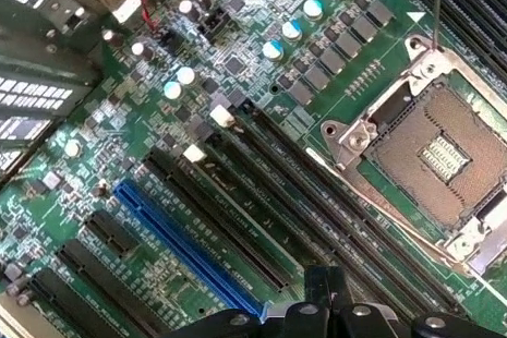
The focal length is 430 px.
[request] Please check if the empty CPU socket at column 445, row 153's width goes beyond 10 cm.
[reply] No
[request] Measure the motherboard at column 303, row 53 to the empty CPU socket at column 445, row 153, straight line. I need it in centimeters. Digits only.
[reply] 8.1
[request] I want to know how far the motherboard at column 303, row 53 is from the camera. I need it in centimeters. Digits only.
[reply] 20.2
